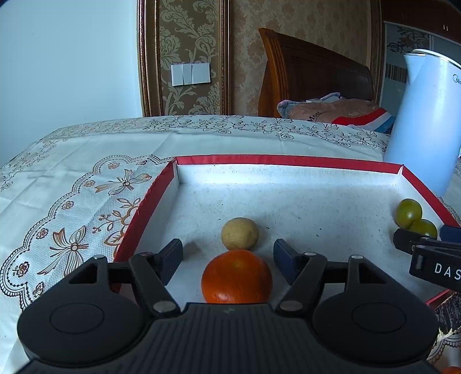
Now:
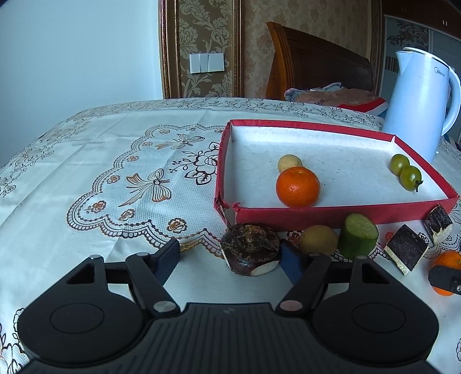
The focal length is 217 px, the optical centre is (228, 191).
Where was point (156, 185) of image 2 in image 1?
[72, 251]
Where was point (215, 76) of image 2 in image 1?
[200, 88]
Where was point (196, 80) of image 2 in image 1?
[179, 93]
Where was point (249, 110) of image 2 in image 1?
[221, 133]
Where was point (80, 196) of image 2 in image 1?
[12, 250]
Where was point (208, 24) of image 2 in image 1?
[192, 31]
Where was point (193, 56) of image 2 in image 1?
[175, 67]
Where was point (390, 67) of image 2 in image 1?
[390, 75]
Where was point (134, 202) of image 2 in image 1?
[49, 272]
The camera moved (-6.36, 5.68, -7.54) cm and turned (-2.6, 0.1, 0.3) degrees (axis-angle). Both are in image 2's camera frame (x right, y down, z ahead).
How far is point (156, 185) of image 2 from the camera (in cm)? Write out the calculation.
In image 1: (72, 251)
Lens distortion: too large to triangulate
Depth: about 23.6 cm
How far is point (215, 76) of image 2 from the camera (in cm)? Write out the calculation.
In image 1: (200, 88)
Lens distortion: too large to triangulate
Depth: about 90.5 cm
